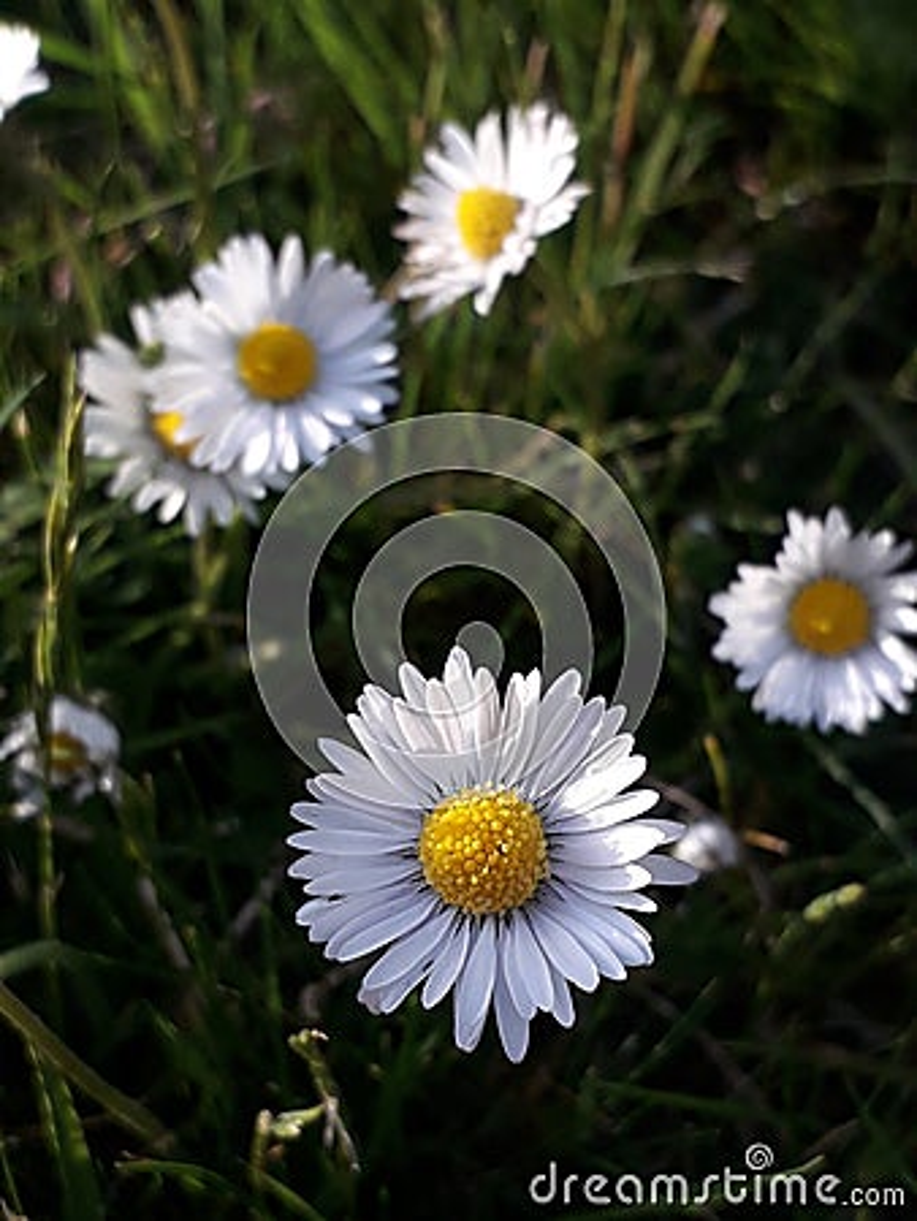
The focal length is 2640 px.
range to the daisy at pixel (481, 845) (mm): 161
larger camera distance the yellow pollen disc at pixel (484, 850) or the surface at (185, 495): surface at (185, 495)
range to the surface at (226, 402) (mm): 206
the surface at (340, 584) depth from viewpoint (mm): 224
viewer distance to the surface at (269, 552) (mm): 217
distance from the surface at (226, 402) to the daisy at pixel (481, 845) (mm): 58
